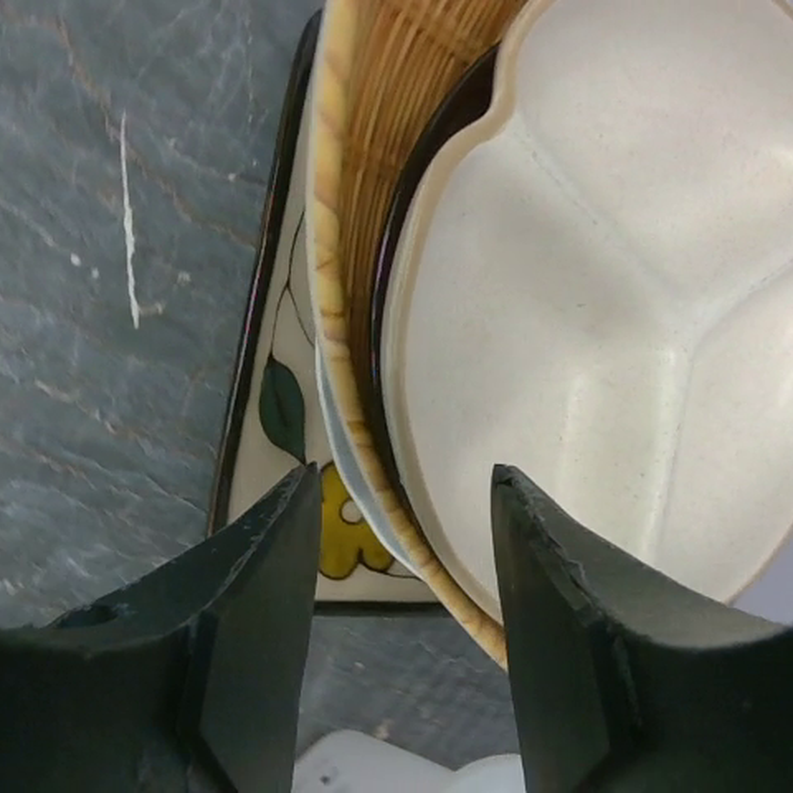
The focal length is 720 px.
the cream three-section plate @ (x=628, y=314) from gripper fingertips ... 11.7 cm
